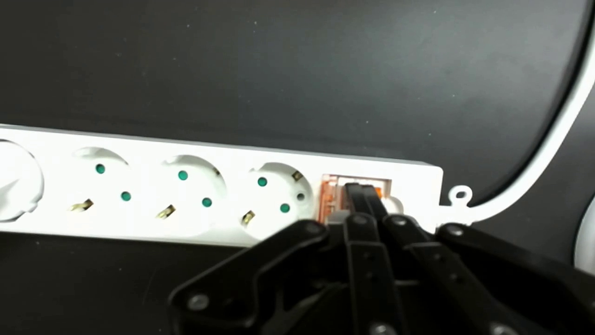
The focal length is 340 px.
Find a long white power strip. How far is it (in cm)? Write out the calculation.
Pixel: (98, 185)
Edge pixels: (216, 244), (223, 145)
Size in the image = sqrt((223 - 216)^2 + (244 - 145)^2) = 99 px
Physical size ≈ 5.1 cm
Distance = focal length * physical size / size in the image = 340 * 5.1 / 99 = 17.5 cm
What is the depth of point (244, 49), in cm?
19.7
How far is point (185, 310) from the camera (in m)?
0.082
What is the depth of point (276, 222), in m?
0.183
